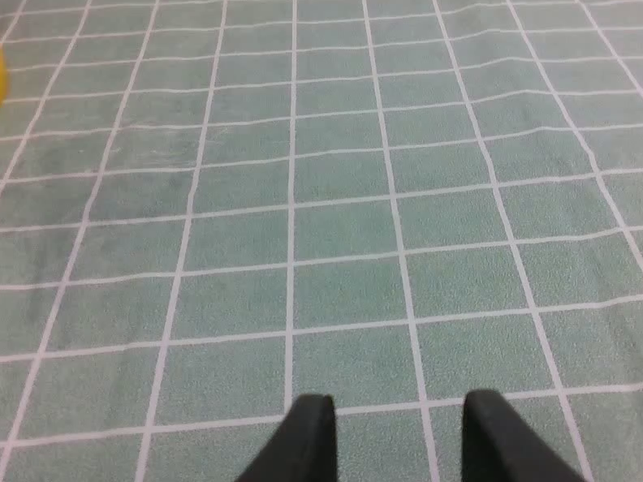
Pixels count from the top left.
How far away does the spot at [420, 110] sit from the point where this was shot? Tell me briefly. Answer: Its depth is about 402 mm.
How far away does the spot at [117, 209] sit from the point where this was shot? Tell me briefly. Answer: Its depth is about 359 mm.
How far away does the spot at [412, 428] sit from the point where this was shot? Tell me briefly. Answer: Its depth is about 249 mm.
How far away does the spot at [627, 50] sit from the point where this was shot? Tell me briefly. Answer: Its depth is about 431 mm.
